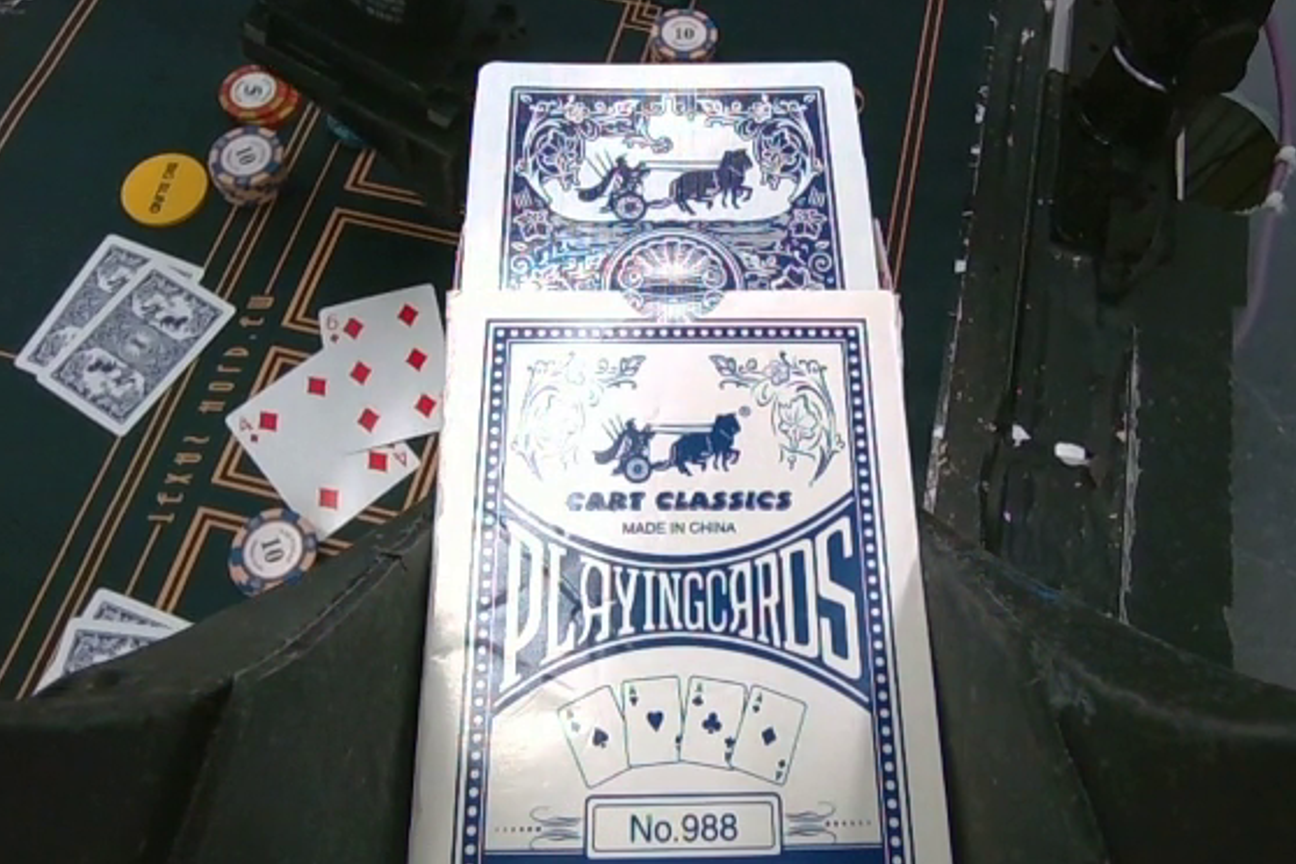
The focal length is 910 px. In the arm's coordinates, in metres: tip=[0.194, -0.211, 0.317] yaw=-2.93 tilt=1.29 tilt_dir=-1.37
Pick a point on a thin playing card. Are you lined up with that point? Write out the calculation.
Thin playing card: at (126, 358)
Going straight down, the gripper lands at: (677, 517)
Offset right in the image ≈ -0.287 m
Offset up in the image ≈ 0.173 m
Image right, in the arm's axes = (cos(yaw), sin(yaw)) = (cos(-2.93), sin(-2.93)) = (-0.978, -0.210)
Image up, in the arm's axes = (-sin(yaw), cos(yaw)) = (0.210, -0.978)
Move = offset right × image right + offset up × image up = -0.287 × (-0.978, -0.210) + 0.173 × (0.210, -0.978) = (0.317, -0.109) m
Target = tip + move = (0.194, -0.211) + (0.317, -0.109) = (0.511, -0.320) m
Distance to move = √(0.317² + (-0.109)²) = 0.335 m
Lined up (within 0.02 m)? 0.335 ≥ 0.02, so no
